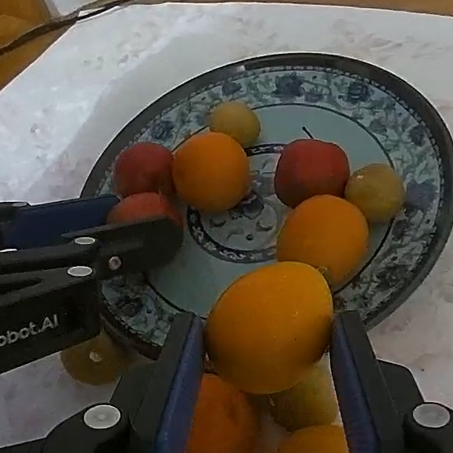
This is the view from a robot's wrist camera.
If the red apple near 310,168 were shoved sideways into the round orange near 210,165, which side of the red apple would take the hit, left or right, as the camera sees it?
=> Left.
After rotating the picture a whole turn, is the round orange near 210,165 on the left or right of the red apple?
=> Left.
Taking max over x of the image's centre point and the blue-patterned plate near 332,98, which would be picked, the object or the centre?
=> The object.
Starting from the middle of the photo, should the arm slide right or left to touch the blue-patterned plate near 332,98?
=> Right.
